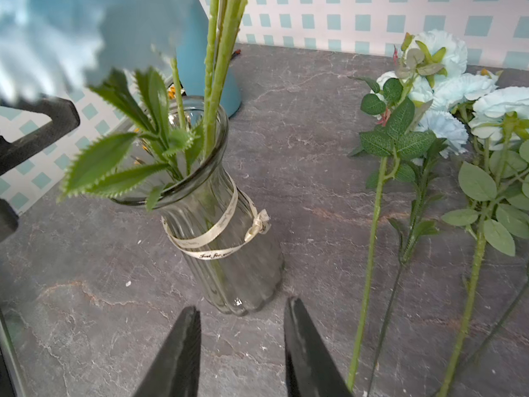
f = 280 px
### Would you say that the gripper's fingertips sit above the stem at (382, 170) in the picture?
no

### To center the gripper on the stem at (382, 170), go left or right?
right

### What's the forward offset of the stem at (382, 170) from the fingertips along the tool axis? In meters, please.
0.241 meters

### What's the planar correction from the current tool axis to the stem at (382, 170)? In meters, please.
right: 0.173 meters, then down: 0.067 meters

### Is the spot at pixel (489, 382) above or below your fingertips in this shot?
below

